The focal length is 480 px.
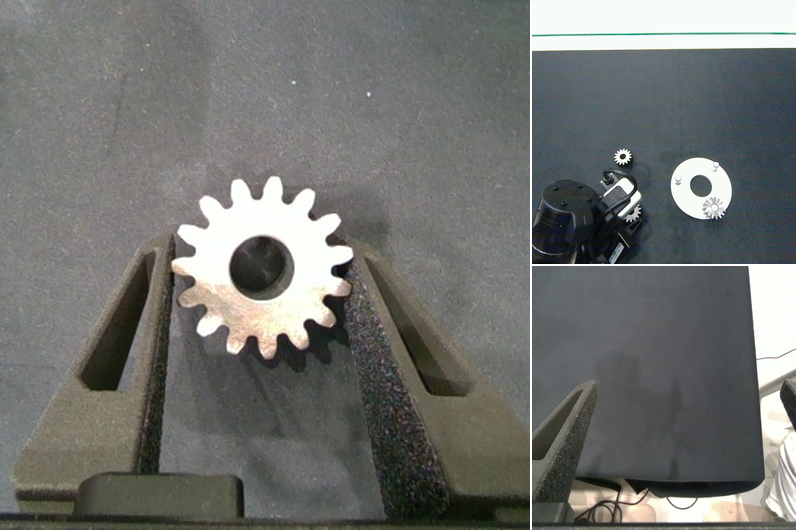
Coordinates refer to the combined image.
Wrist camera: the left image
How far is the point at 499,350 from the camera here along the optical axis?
0.142 metres

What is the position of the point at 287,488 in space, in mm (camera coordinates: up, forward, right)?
(-66, 141, 6)

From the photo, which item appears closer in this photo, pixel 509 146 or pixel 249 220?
pixel 249 220

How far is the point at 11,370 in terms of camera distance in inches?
5.28

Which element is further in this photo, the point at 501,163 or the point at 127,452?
the point at 501,163

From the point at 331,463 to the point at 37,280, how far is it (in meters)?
0.101

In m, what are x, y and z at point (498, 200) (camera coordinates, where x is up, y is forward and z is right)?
(0.018, 0.139, 0.064)

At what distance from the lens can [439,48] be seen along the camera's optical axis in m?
0.136

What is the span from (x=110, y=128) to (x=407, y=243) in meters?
0.089

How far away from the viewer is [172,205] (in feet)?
0.438

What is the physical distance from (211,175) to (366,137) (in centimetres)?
4.4

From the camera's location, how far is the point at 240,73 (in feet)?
0.435

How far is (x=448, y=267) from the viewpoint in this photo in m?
0.139

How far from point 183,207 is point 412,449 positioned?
0.280 ft

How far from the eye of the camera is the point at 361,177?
136mm

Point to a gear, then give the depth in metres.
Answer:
(264,271), 0.129 metres

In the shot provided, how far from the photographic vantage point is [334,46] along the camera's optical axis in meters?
0.134

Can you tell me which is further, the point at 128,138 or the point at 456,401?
the point at 128,138
